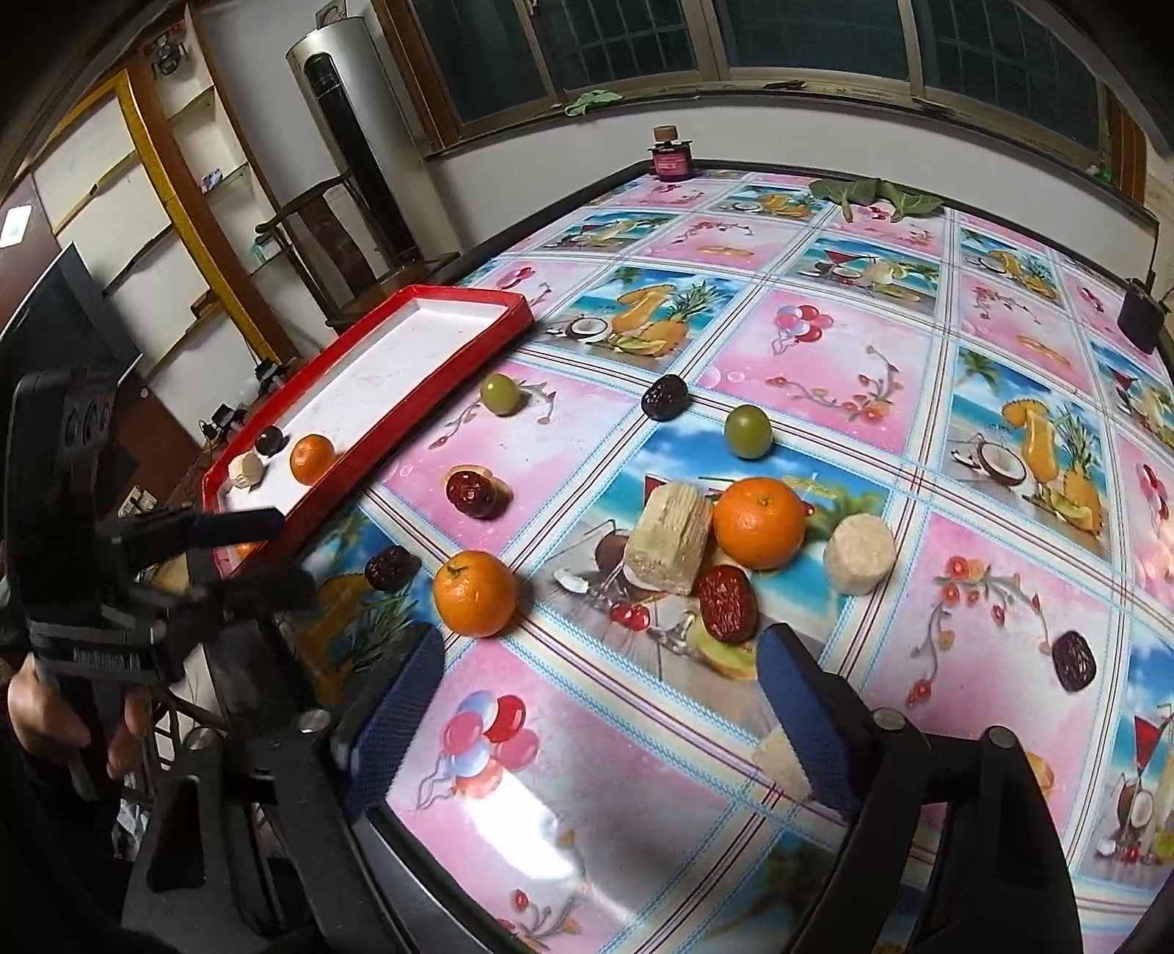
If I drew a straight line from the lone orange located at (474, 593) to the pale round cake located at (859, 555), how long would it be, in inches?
5.8 inches
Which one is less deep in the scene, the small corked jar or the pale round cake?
The pale round cake
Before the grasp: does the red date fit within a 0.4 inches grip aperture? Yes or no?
No
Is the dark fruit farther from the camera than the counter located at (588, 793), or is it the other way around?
The dark fruit
